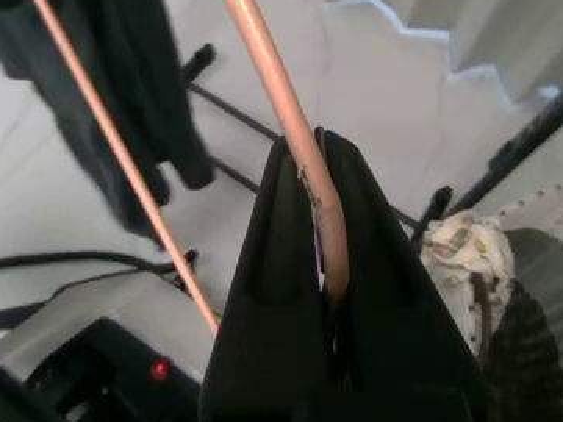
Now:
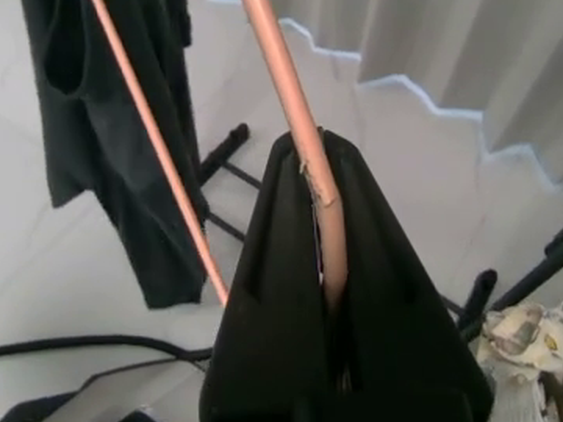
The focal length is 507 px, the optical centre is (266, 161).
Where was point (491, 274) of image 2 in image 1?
[447, 191]
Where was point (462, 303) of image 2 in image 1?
[417, 218]
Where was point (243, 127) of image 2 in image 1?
[208, 48]
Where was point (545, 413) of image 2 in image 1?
[472, 308]
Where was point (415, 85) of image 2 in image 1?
[383, 4]
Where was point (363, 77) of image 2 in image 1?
out of view
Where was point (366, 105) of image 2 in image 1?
[334, 25]
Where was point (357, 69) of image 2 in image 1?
out of view
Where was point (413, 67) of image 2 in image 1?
out of view
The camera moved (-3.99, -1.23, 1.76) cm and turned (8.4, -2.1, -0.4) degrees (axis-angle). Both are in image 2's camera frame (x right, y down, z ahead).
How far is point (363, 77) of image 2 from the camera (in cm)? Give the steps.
In image 1: out of view, so can't triangulate
Depth by eye ≈ 150.1 cm
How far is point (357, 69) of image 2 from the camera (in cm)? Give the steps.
In image 1: out of view, so can't triangulate
Depth by eye ≈ 153.2 cm
